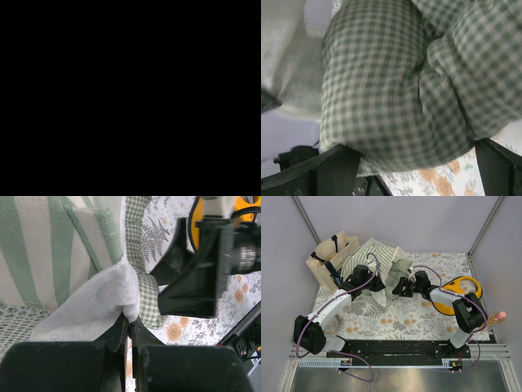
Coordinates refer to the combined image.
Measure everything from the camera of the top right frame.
Question: Is the cushion near (434, 69) located on the left relative to the gripper in this image? Answer yes or no.
Answer: No

Question: Compute the depth of the cushion near (434, 69) in camera coordinates. Measure in centimeters. No need to be exact. Tell me briefly.
Answer: About 13 centimeters.

